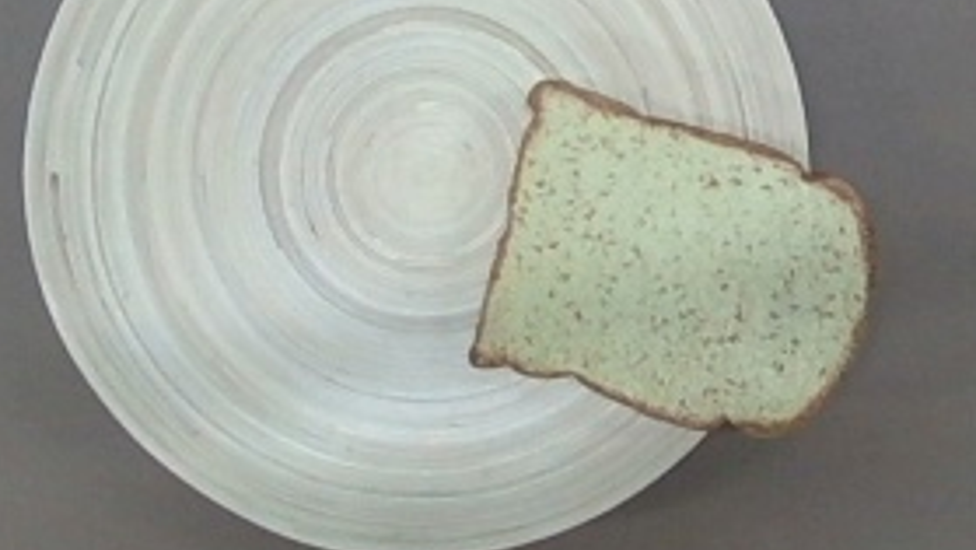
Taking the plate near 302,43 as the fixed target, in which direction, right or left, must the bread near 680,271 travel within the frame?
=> left
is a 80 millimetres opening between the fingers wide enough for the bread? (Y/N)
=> N
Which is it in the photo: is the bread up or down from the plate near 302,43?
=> down
